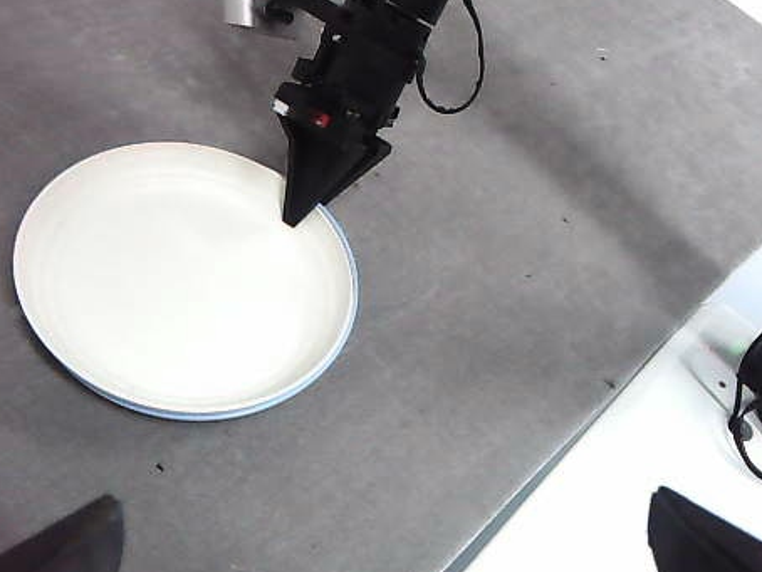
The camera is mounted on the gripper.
What would you say the width of the white plate located at (x=165, y=282) is? (in inches) Roughly is fine.
=> 8 in
